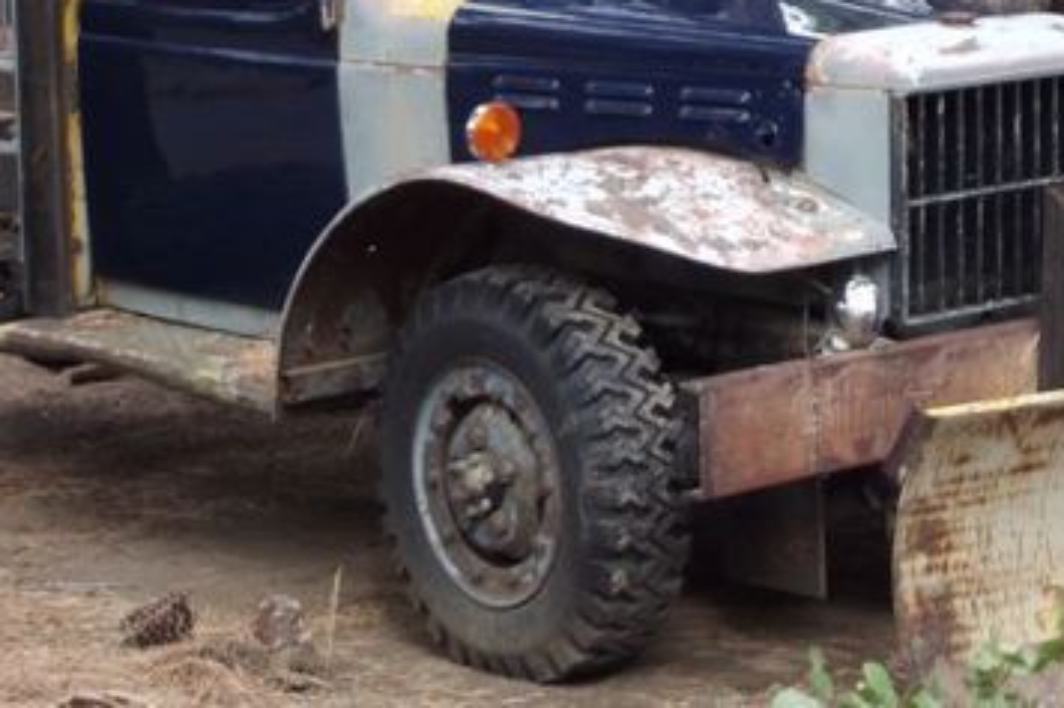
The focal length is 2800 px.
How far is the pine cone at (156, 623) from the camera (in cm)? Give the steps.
Opposite edges: (119, 635), (194, 610)
Real span: about 18.0 cm
Span in pixels = sqrt((194 - 119)^2 + (635 - 610)^2) = 79 px
Distance = focal length * real span / span in pixels = 2800 * 18.0 / 79 = 638.0 cm
